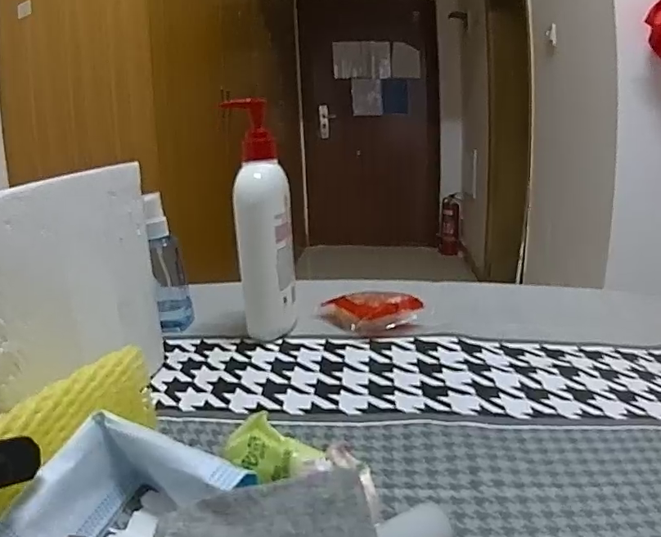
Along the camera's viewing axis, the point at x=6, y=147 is 1.45 meters out.
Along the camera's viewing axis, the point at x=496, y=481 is 0.23 meters out.
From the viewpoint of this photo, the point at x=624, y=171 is 1.18 meters away.
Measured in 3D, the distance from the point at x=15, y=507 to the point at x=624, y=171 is 1.42 meters.
